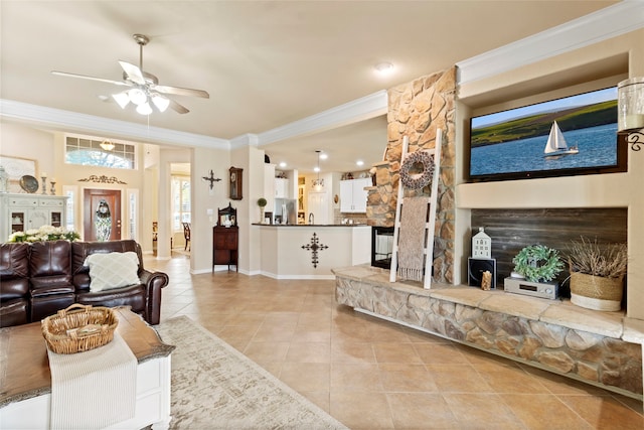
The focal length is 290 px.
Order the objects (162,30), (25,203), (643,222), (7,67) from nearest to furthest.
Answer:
(643,222), (162,30), (7,67), (25,203)

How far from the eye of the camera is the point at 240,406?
1.90 m

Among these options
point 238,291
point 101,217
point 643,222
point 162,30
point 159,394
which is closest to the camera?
point 159,394

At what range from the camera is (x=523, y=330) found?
2.38 meters

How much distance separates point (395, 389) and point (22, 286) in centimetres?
360

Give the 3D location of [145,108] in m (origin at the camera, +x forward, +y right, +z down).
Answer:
(2.68, -1.61, -0.97)

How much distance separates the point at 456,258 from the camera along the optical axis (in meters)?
3.11

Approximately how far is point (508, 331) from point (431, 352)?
2.16 feet

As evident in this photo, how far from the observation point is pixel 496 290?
2.88 m

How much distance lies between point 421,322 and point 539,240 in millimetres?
1435

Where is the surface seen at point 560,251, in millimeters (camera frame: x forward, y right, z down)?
(2799, 2270, 344)

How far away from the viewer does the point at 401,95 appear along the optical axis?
3.52m

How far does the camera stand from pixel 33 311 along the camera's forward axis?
2.80 m

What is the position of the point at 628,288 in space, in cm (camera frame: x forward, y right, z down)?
(216, 225, 54)

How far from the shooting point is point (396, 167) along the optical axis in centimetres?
357

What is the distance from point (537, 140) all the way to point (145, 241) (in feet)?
32.4

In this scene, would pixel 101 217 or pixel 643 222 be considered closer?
pixel 643 222

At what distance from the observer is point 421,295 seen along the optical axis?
3.00 metres

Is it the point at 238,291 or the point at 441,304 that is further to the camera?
the point at 238,291

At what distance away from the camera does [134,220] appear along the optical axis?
29.3 ft

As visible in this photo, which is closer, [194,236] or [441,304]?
[441,304]

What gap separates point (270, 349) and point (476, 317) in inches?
74.0

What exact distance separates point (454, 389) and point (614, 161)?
2176mm
